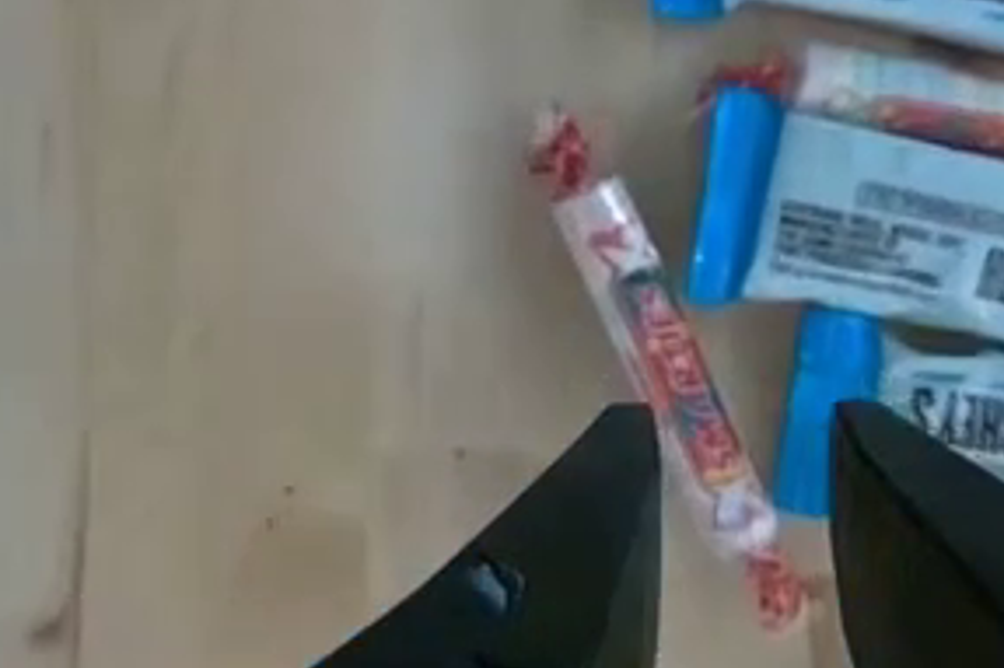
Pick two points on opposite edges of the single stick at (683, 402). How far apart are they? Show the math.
Actual size ≈ 9.4 cm
Opposite edges: (547, 114), (790, 626)
Apparent size = √((790 - 547)² + (626 - 114)²) = 567 px
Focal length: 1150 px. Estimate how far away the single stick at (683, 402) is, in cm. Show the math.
Depth = focal length · actual size / apparent size = 1150 · 9.4 / 567 = 19.1 cm
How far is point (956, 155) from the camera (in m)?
0.177
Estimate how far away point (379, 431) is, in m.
0.183
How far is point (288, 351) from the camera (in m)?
0.182
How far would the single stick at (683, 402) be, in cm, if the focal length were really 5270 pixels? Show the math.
Depth = focal length · actual size / apparent size = 5270 · 9.4 / 567 = 87.4 cm
